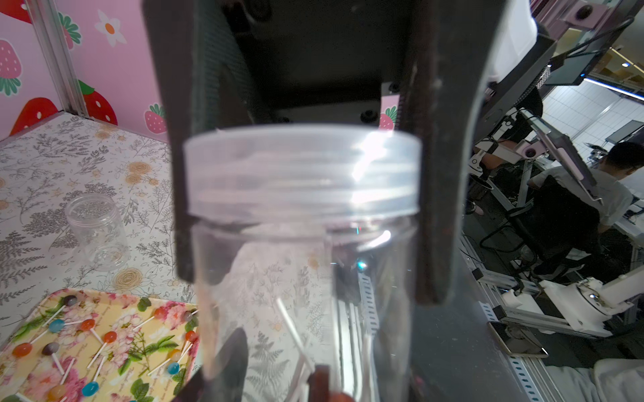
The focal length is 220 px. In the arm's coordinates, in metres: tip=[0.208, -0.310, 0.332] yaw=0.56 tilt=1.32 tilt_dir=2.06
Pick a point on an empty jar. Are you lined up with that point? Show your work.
Empty jar: at (97, 229)
Spot straight below the gripper: below the image
Gap right in the image ≈ -0.265 m
Gap up in the image ≈ 0.190 m
Image right, in the arm's axes = (cos(yaw), sin(yaw)) = (cos(0.56), sin(0.56)) = (0.847, 0.531)
Image up, in the arm's axes = (-sin(yaw), cos(yaw)) = (-0.531, 0.847)
Move = gap right × image right + gap up × image up = -0.265 × (0.847, 0.531) + 0.190 × (-0.531, 0.847) = (-0.325, 0.020) m
New position = tip + move = (0.208, -0.310) + (-0.325, 0.020) = (-0.117, -0.290) m
Distance to move = √((-0.325)² + 0.020²) = 0.326 m
Lined up (within 0.02 m)? 0.326 ≥ 0.02, so no
